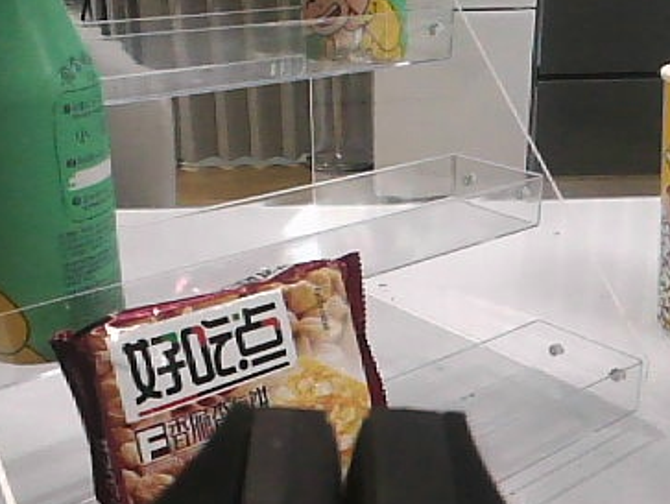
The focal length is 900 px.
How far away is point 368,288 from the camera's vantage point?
0.720 meters

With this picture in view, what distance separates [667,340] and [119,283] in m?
0.395

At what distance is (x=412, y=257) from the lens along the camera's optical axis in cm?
49.1

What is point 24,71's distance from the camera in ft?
1.127

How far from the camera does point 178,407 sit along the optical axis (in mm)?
357

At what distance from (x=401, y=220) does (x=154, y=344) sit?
0.571ft

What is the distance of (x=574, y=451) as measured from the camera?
0.490 meters

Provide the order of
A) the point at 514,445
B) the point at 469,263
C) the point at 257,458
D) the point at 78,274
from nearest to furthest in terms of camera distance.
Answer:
the point at 257,458 < the point at 78,274 < the point at 514,445 < the point at 469,263

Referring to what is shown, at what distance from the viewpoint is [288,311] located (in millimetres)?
391

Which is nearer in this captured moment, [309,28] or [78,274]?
[78,274]

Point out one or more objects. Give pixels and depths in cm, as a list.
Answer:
- cracker packet [233, 392]: 37.1 cm

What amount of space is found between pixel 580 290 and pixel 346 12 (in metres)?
0.308

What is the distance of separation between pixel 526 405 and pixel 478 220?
11.6 centimetres

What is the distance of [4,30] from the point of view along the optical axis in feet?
1.122

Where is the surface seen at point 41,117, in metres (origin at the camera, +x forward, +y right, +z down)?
(0.347, -0.111, -0.051)

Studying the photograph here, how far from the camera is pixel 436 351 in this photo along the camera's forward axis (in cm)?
61.0

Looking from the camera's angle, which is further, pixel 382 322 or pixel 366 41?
pixel 382 322

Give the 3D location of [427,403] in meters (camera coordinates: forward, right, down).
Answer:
(0.544, 0.056, 0.092)
